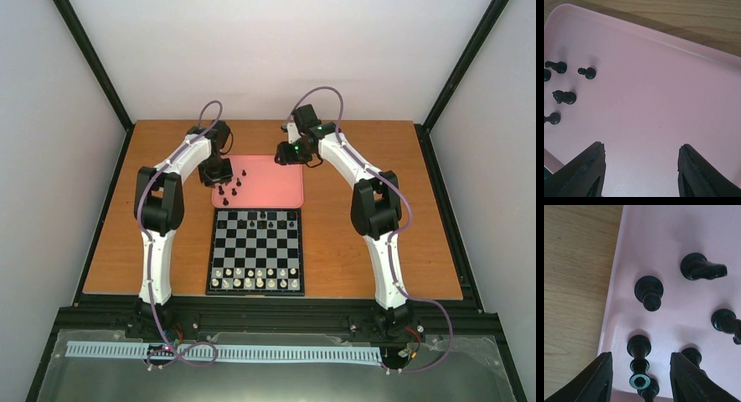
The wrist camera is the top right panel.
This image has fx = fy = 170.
The gripper's remaining advance to be level with the bare pink tray @ (676, 96) is 95 mm.
The left/right displacement of the bare pink tray @ (676, 96) relative to the tool tip is 36 mm to the right.
